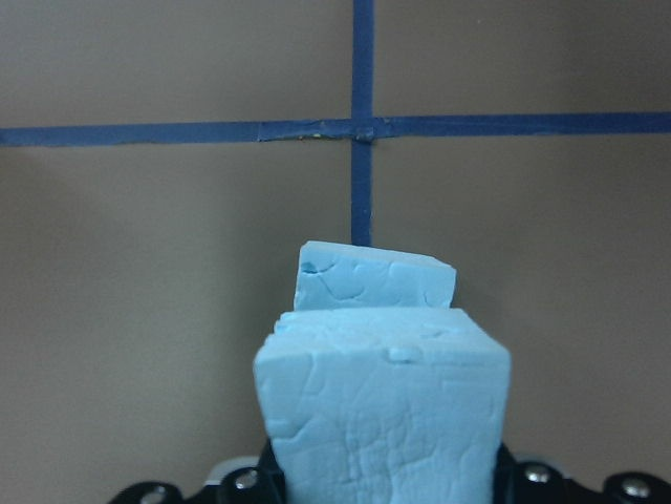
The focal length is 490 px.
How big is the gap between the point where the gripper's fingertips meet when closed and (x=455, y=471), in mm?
46

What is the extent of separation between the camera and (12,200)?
0.24m

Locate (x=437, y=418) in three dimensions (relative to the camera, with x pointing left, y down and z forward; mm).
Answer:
(-24, 40, 118)

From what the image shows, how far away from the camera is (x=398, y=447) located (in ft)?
0.39

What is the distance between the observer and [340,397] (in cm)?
11.8

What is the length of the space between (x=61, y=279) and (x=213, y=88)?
0.404 feet

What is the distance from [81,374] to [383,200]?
0.585ft

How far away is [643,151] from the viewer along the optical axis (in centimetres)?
23.0

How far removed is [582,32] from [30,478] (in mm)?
356

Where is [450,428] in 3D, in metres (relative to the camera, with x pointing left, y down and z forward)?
(-0.027, 0.042, 0.118)

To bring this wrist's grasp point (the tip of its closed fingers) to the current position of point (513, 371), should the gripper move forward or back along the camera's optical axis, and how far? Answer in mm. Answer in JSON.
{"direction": "forward", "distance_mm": 80}

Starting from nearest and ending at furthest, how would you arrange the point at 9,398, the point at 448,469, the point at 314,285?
the point at 448,469, the point at 314,285, the point at 9,398

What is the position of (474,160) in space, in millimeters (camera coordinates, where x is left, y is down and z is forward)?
(-65, -45, 233)

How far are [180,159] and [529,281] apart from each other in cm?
18.1

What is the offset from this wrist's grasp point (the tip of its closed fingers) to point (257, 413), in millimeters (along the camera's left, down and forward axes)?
(54, 24, 88)

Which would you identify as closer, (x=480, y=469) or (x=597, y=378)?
(x=480, y=469)

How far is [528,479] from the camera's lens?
0.342 feet

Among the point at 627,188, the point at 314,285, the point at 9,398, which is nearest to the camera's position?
the point at 314,285

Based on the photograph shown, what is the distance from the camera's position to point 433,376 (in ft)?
0.38

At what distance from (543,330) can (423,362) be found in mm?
146

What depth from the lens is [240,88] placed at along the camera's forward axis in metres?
0.23

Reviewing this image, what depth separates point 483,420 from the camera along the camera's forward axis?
11.7 centimetres

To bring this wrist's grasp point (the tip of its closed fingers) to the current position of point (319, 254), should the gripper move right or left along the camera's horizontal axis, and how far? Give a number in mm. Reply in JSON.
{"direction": "left", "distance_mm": 19}

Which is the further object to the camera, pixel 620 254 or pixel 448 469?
pixel 620 254

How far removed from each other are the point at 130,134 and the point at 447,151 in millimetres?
155

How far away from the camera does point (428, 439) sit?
118mm
